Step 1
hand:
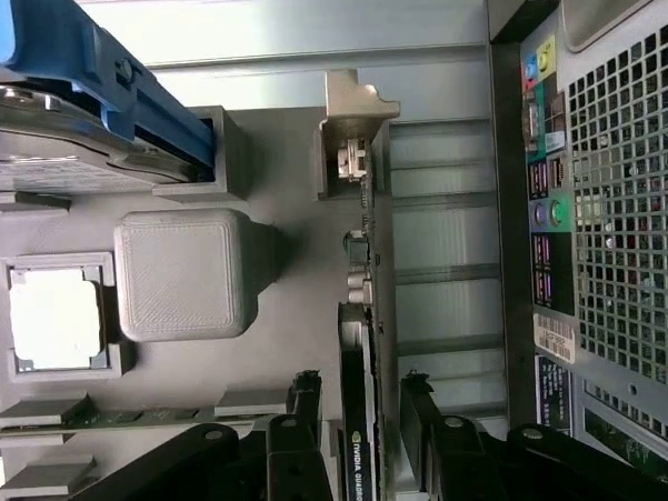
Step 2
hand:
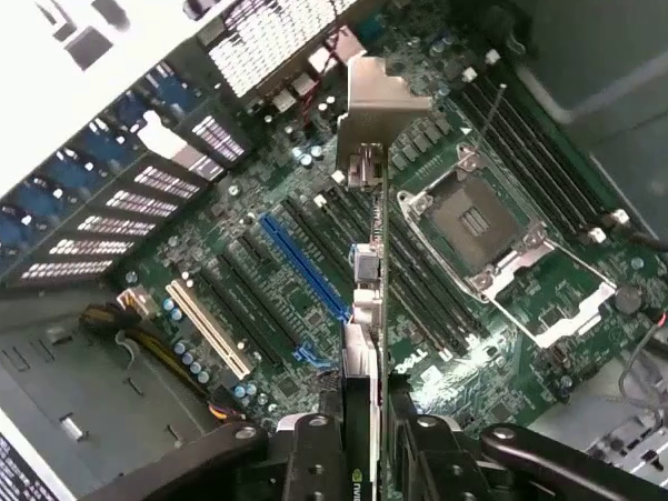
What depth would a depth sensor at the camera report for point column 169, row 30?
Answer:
Depth: 17.4 centimetres.
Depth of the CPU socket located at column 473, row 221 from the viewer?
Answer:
I'd estimate 31.7 centimetres.
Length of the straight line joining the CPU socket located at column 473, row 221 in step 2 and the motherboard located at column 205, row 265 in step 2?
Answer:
About 19.8 centimetres apart.
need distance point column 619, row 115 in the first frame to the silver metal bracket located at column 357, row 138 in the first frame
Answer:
approx 9.2 centimetres
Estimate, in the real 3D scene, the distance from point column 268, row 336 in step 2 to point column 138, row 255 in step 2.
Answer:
It's about 11.4 centimetres.
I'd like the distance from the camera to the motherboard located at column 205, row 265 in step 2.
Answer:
32.3 centimetres from the camera.
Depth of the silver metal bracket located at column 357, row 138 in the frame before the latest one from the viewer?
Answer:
It's about 14.8 centimetres away.
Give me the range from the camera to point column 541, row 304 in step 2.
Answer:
Roughly 31.6 centimetres from the viewpoint.
